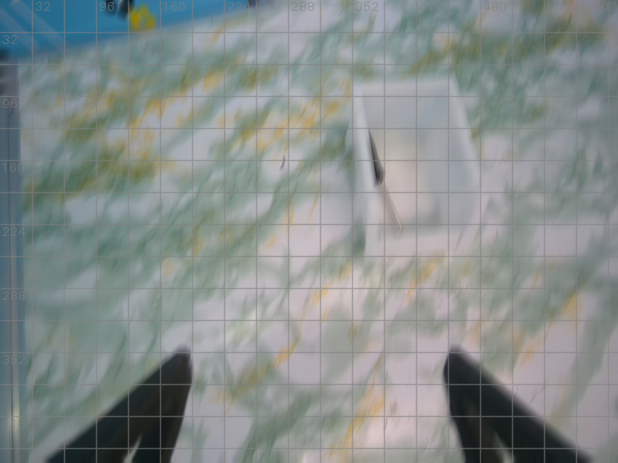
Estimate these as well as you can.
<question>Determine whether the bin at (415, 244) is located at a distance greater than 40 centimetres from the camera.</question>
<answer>no</answer>
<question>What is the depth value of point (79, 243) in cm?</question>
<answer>31.6 centimetres</answer>
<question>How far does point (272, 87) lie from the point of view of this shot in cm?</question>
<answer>36.4 centimetres</answer>
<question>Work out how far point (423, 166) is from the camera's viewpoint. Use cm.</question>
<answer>34.2 centimetres</answer>
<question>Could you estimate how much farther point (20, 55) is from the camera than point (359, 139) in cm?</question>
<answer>11.0 centimetres</answer>
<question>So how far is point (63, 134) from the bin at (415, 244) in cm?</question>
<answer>46.2 centimetres</answer>
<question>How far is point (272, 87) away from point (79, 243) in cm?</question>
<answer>30.7 centimetres</answer>
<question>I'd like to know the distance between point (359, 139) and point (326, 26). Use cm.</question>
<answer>24.7 centimetres</answer>
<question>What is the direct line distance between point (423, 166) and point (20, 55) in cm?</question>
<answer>59.7 centimetres</answer>
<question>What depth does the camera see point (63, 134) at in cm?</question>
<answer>34.3 centimetres</answer>
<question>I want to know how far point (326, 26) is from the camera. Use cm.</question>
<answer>38.9 centimetres</answer>
